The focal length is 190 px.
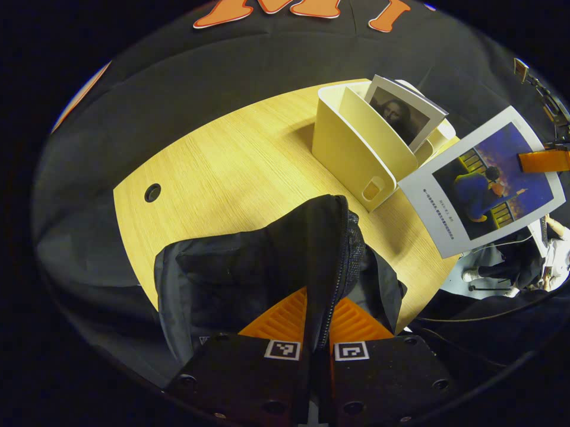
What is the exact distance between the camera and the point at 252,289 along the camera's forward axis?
0.295 m

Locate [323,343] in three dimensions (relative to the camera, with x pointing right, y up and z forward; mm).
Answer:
(16, -71, 70)

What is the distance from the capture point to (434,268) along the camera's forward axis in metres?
0.315

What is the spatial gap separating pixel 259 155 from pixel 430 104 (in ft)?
1.297

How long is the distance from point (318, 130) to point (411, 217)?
0.308 m

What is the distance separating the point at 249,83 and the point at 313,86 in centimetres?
27.0

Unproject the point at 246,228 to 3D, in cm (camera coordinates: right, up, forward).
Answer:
(-7.8, -3.3, 37.8)

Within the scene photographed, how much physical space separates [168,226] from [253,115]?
16.55 inches

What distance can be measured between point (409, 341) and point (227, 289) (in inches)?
11.99

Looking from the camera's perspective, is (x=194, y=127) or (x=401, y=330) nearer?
(x=401, y=330)

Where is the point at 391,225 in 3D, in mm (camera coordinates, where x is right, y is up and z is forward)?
(230, -28, 365)

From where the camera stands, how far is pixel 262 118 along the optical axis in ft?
1.629

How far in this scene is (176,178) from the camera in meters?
0.440

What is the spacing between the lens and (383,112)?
0.987ft

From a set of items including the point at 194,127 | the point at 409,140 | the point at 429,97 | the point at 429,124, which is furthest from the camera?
the point at 429,97

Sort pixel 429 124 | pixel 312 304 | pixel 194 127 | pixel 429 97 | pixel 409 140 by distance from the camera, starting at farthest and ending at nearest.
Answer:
pixel 429 97 → pixel 194 127 → pixel 409 140 → pixel 429 124 → pixel 312 304

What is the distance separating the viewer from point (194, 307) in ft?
0.909

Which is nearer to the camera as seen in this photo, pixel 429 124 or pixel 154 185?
pixel 429 124

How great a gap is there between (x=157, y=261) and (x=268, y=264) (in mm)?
224

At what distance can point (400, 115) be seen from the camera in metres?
0.272

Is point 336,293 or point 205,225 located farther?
point 205,225

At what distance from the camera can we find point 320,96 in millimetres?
278

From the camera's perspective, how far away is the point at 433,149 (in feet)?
0.963
